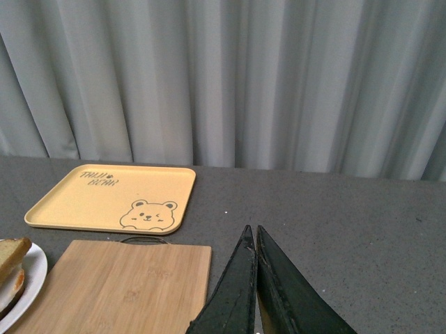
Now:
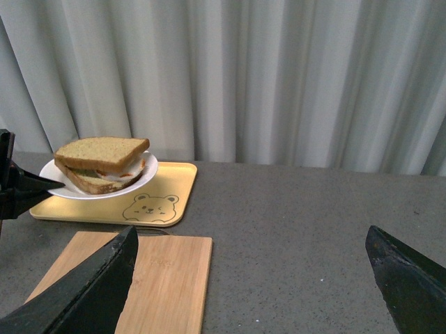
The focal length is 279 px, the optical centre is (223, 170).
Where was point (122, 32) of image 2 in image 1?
[119, 36]
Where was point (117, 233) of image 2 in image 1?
[114, 242]
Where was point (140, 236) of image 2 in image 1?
[137, 245]
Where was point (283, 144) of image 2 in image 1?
[283, 149]
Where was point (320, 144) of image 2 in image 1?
[320, 149]
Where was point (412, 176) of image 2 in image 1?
[413, 181]
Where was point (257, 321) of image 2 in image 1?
out of view
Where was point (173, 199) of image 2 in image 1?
[171, 205]
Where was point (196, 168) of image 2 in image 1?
[194, 173]
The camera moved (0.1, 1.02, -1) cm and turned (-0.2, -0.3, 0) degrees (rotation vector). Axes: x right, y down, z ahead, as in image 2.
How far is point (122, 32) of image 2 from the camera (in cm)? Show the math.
Same point in image 1: (119, 36)
Lens distortion: small
Without the rotation = (119, 36) rotated by (0.2, 0.3, 0) degrees = (120, 35)
Parallax in y = 35 − 32 = 3 px, too small to triangulate
Depth by eye ≈ 60.2 cm
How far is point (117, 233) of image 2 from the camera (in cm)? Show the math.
Same point in image 1: (114, 242)
Lens distortion: small
Without the rotation = (114, 242) rotated by (0.2, 0.3, 0) degrees = (116, 241)
Parallax in y = 241 − 233 = 8 px, too small to triangulate
Depth by eye ≈ 48.9 cm
